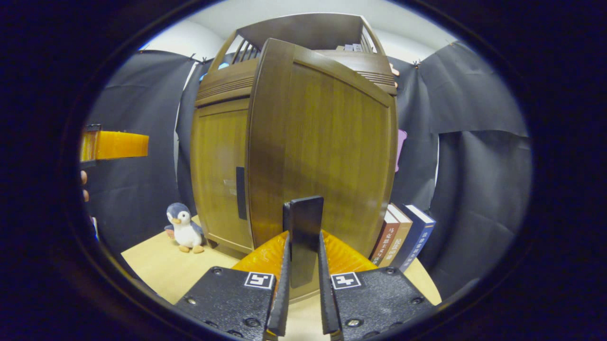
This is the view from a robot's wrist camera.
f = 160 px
> i need the depth for pixel 228,257
Report lengths in mm. Leave out the unit.
482
> Determine whether pixel 398,163 is positioned farther from the camera than pixel 264,223. (yes/no)
Yes.
> Verify: pixel 326,254 has smaller depth from the camera than pixel 372,161. (yes/no)
Yes.
> Depth ordering question: pixel 293,139 in front of pixel 371,120 relative to the camera? (yes/no)
Yes.
> Give the 3D distance separating pixel 264,223 and pixel 371,120. Report lengths in mm. Leave out the unit.
232
> Determine the distance from pixel 228,257 to pixel 372,161. Report lengths in mm. Leave out the unit.
643
